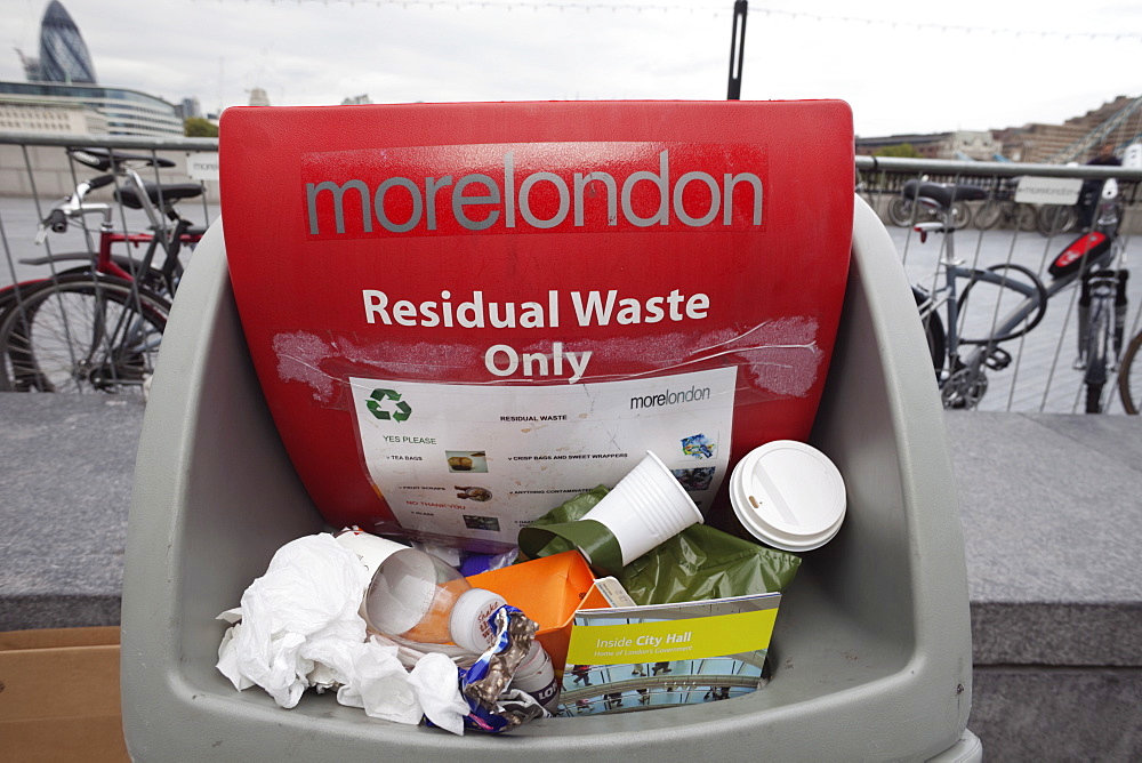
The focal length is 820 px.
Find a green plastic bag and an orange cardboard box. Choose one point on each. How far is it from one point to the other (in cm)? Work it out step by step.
Green plastic bag: pixel (675, 559), depth ≈ 61.6 cm
Orange cardboard box: pixel (547, 595), depth ≈ 56.8 cm
Gap across the image ≈ 9.6 cm
Depth gap = 61.6 - 56.8 = 4.8 cm
Total distance = sqrt(gap across the image^2 + depth gap^2) = sqrt(9.6^2 + 4.8^2) = 10.7 cm
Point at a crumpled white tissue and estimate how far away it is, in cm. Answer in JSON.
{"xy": [334, 641], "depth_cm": 52.4}
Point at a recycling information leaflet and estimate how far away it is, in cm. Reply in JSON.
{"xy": [535, 446], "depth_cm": 59.7}
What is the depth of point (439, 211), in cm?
51.9
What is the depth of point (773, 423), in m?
0.619
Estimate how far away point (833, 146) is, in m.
0.530
